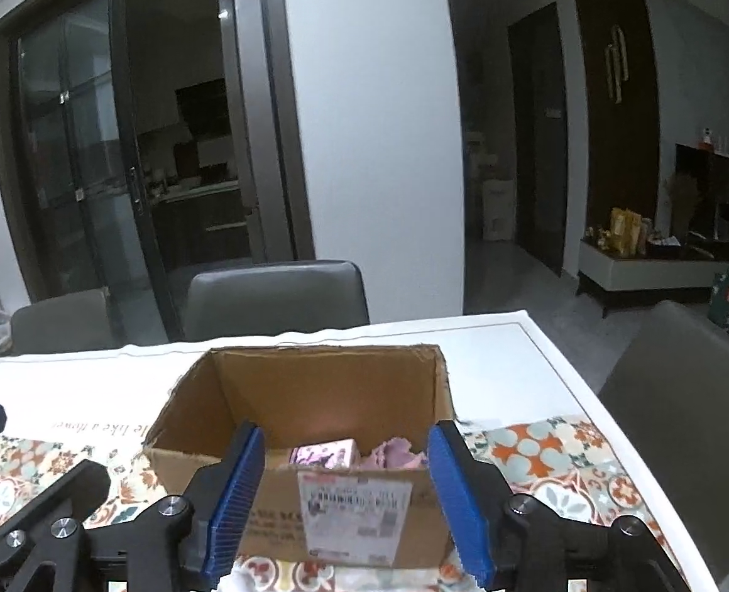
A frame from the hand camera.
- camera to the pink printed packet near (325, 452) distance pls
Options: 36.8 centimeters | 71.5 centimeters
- 36.8 centimeters
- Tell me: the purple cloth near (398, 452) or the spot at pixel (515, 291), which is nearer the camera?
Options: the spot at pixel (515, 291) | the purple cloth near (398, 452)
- the purple cloth near (398, 452)
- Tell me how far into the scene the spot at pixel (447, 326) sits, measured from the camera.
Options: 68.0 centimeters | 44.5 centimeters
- 68.0 centimeters
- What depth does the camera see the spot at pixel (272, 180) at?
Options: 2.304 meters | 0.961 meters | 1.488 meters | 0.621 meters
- 1.488 meters
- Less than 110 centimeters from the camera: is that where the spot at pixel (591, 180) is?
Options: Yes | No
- No
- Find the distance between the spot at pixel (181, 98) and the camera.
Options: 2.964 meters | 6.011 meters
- 2.964 meters
